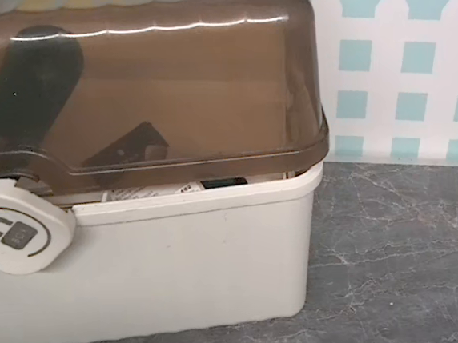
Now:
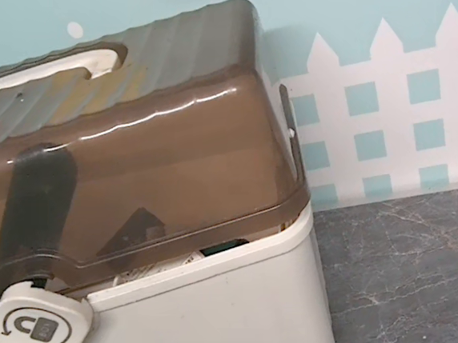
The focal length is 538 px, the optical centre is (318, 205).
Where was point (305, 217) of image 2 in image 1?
[319, 167]
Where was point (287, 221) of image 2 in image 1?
[302, 167]
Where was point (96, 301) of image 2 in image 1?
[82, 215]
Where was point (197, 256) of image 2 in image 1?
[197, 186]
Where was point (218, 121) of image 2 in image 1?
[256, 47]
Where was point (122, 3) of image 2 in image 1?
out of view
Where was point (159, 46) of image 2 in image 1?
out of view
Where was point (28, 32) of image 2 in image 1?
out of view
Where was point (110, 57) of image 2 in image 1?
out of view
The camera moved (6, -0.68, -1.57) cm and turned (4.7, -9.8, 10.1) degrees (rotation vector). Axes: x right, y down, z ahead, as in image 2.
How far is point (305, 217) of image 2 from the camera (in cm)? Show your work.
In image 1: (319, 167)
Lens distortion: small
Corrected for the turn = (319, 167) rotated by (-4.7, 9.8, -10.1) degrees = (409, 203)
Parallax in x = 409 − 305 = 104 px
Pixels from centre = 409 − 318 = 91 px
Depth = (focal length × move right − pixels from centre × move ahead) / parallax = (538 × 6 − 91 × (-1.57)) / 104 = (3228 − (-142.87)) / 104 = 3370.87 / 104 = 32.4 cm
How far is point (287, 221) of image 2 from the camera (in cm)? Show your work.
In image 1: (302, 167)
Lens distortion: small
Corrected for the turn = (302, 167) rotated by (-4.7, 9.8, -10.1) degrees = (391, 206)
Parallax in x = 391 − 287 = 104 px
Pixels from centre = 391 − 318 = 73 px
Depth = (focal length × move right − pixels from centre × move ahead) / parallax = (538 × 6 − 73 × (-1.57)) / 104 = (3228 − (-114.61)) / 104 = 3342.61 / 104 = 32.1 cm
